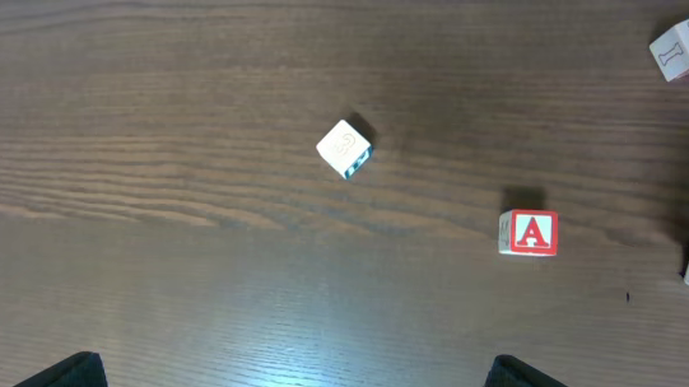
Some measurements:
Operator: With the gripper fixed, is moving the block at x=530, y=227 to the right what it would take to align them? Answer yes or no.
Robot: no
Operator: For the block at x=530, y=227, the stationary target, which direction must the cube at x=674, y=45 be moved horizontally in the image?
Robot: left
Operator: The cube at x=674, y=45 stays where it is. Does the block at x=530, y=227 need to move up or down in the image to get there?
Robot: up
